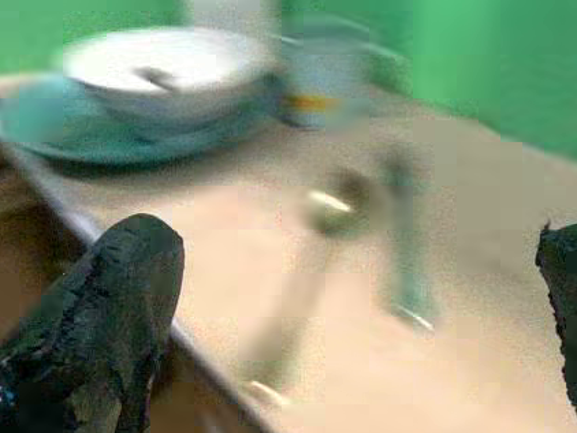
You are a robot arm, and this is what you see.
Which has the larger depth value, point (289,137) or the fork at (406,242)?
Point (289,137)
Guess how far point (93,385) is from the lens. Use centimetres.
6.7 centimetres
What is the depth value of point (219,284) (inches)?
12.2 inches
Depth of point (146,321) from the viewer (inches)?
3.3 inches
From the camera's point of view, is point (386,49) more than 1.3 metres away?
Nope
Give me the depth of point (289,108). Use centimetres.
46.6 centimetres
